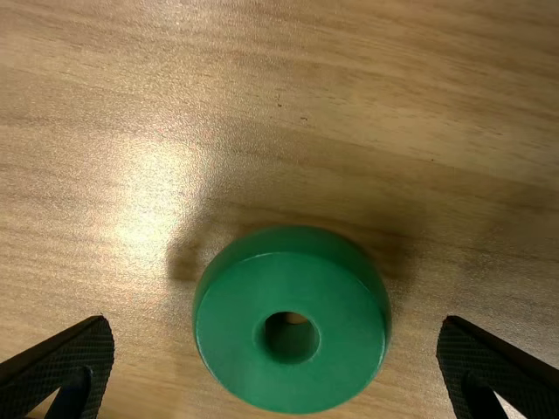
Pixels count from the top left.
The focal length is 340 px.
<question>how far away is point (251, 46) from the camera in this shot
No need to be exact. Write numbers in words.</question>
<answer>Four inches</answer>
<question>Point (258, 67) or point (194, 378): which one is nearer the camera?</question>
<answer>Point (258, 67)</answer>
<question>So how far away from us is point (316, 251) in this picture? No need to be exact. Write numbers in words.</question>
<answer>Four inches</answer>
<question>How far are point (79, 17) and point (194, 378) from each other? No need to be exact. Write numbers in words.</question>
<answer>Five inches</answer>
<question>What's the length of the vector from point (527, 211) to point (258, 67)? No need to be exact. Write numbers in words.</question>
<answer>Three inches</answer>
